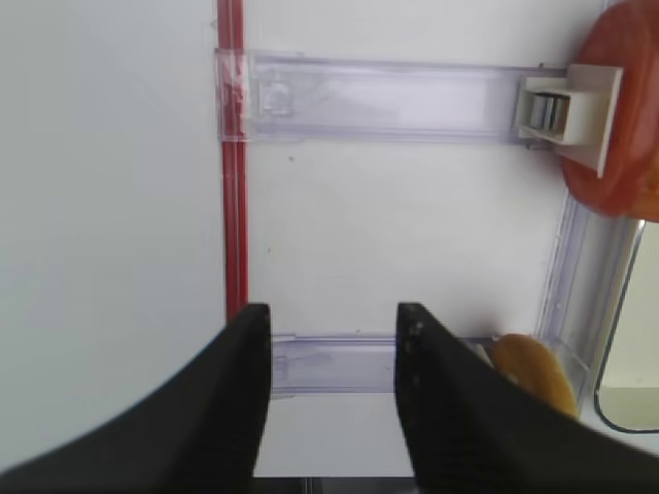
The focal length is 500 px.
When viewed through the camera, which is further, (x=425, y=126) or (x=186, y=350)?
(x=186, y=350)

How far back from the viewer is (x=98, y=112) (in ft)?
0.725

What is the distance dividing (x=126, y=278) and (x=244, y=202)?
71 mm

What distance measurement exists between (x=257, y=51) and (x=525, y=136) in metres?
0.124

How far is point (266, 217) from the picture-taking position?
0.243m

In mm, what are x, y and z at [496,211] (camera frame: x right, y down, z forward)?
(81, -6, 248)

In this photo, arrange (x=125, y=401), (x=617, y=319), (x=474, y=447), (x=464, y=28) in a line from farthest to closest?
1. (x=125, y=401)
2. (x=617, y=319)
3. (x=464, y=28)
4. (x=474, y=447)

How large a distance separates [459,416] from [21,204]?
23.1 centimetres

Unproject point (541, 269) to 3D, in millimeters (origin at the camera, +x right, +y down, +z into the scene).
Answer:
(108, 24, 261)

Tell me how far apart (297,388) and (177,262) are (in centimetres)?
9.7

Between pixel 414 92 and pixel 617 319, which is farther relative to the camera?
pixel 617 319

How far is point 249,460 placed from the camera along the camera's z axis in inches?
3.84

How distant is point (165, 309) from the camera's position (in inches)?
10.13

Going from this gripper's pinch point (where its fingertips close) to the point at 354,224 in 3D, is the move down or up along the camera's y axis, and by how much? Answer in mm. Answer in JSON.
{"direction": "up", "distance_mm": 27}

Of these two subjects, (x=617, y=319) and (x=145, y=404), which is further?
(x=617, y=319)

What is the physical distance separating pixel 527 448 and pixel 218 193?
196mm

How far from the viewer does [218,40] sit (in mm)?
213

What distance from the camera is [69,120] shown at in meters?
0.222

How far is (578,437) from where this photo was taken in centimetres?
6.4

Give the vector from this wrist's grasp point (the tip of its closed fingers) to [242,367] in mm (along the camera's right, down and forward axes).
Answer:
(-17, -3, -32)

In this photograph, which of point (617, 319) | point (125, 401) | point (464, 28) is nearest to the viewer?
point (464, 28)

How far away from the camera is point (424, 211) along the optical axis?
246 mm

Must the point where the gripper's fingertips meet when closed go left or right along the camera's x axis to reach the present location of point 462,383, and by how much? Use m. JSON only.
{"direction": "right", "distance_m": 0.020}

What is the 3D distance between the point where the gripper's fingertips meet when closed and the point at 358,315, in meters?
0.146

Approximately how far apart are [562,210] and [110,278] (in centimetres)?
22.5

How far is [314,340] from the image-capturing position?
0.269 metres

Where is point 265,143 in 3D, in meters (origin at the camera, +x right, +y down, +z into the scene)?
(-0.030, -0.036, 0.230)
